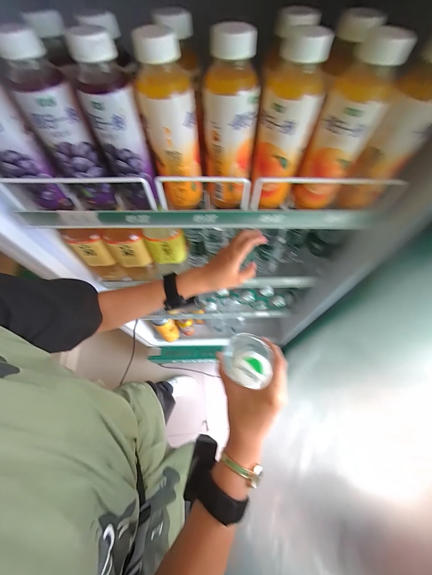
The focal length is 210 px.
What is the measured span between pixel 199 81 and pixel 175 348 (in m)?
1.05

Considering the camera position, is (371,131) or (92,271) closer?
(371,131)

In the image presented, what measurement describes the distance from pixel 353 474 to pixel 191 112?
2.919 feet

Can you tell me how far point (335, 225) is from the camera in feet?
1.15

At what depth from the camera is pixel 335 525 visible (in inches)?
20.67

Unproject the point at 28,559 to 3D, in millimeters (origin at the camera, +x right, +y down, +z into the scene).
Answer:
(-111, 162, 129)

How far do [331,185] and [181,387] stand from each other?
117.1 centimetres

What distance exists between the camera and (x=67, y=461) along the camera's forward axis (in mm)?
173

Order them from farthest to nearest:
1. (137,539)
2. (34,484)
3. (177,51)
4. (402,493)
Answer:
1. (402,493)
2. (137,539)
3. (177,51)
4. (34,484)

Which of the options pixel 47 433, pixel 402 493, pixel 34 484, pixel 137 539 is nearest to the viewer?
pixel 34 484

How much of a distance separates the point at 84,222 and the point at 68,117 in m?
0.15

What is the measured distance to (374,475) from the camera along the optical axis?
1.825 ft

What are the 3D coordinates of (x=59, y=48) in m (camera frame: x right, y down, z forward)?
(-0.194, -0.296, 0.260)

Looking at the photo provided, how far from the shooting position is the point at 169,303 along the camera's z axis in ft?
1.24

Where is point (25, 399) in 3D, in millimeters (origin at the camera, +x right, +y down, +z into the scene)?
(-153, 90, 173)

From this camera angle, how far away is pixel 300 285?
1.881ft

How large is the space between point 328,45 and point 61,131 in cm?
30.5

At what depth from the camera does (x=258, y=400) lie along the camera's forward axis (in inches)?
10.13

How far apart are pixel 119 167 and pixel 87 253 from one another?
0.26 meters

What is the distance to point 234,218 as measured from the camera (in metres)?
0.34

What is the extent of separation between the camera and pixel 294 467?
25.78 inches

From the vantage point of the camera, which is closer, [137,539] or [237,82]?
[237,82]

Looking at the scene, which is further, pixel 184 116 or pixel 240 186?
pixel 240 186
